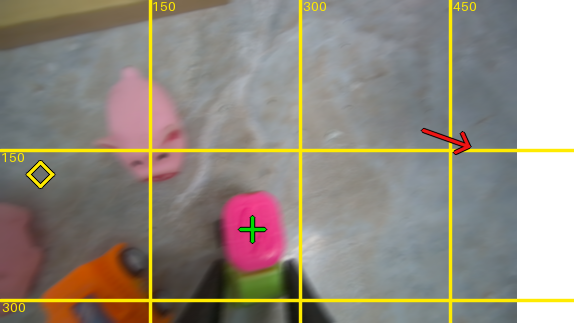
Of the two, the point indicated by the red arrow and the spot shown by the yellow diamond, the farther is the point indicated by the red arrow.
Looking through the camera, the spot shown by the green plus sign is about 7 cm away.
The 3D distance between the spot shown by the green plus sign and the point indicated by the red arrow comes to 19 cm.
